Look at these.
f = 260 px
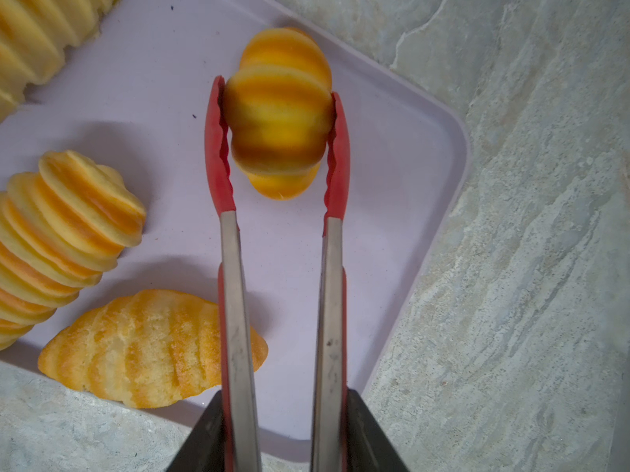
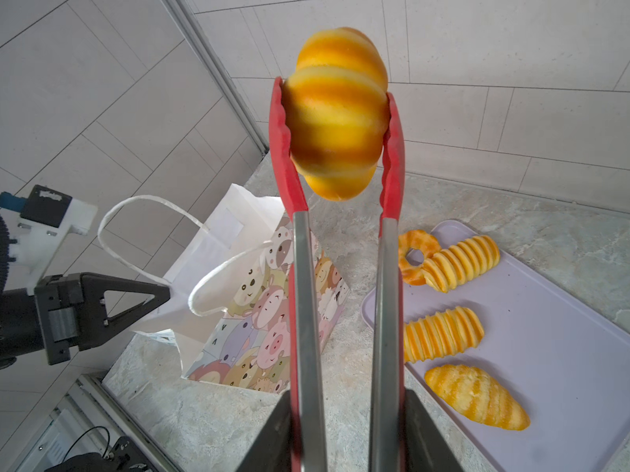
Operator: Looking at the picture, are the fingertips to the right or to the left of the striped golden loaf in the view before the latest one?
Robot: Right
